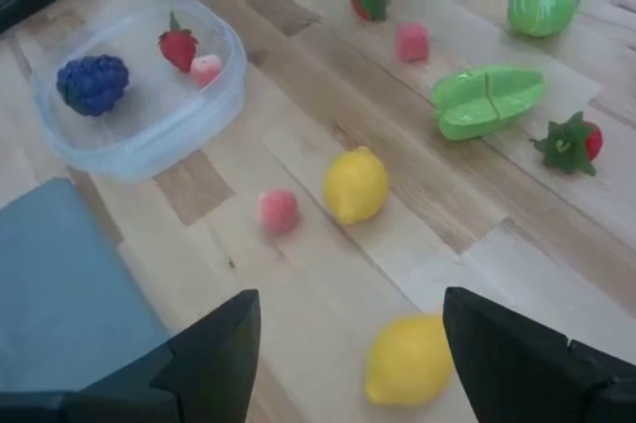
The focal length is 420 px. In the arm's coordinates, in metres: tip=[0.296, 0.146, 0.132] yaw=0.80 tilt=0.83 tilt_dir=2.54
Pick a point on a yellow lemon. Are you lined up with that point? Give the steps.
Yellow lemon: at (411, 362)
Spot straight below the gripper: (375, 368)
Error right in the image ~ 0.018 m
Error up in the image ~ 0.002 m
Image right, in the arm's axes = (cos(yaw), sin(yaw)) = (cos(0.80), sin(0.80)) = (0.697, 0.717)
Image up, in the arm's axes = (-sin(yaw), cos(yaw)) = (-0.717, 0.697)
Move = error right * image right + error up * image up = 0.018 * (0.697, 0.717) + 0.002 * (-0.717, 0.697) = (0.011, 0.014) m
New position = tip + move = (0.296, 0.146) + (0.011, 0.014) = (0.307, 0.160) m
Distance to move = sqrt(0.011**2 + 0.014**2) = 0.018 m
Lined up (within 0.02 m)? 0.018 < 0.02, so yes
